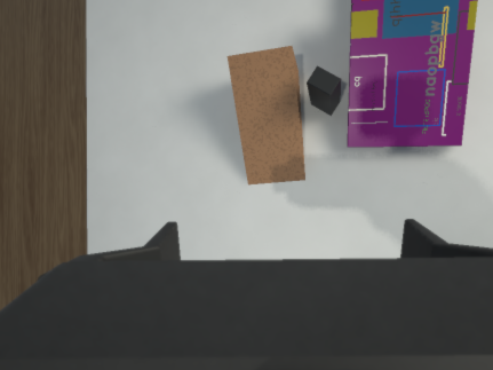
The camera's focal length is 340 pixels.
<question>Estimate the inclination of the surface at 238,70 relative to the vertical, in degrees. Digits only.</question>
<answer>65</answer>
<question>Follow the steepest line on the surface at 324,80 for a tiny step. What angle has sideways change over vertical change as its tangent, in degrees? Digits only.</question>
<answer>90</answer>
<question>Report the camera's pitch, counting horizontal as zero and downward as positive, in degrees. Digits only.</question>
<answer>74</answer>
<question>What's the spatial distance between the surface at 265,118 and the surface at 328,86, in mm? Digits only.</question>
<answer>70</answer>
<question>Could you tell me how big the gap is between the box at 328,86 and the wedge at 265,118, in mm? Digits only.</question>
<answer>11</answer>
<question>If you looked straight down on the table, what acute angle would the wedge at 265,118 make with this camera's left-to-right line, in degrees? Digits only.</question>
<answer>87</answer>
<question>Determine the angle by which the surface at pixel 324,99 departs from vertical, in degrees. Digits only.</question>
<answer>0</answer>
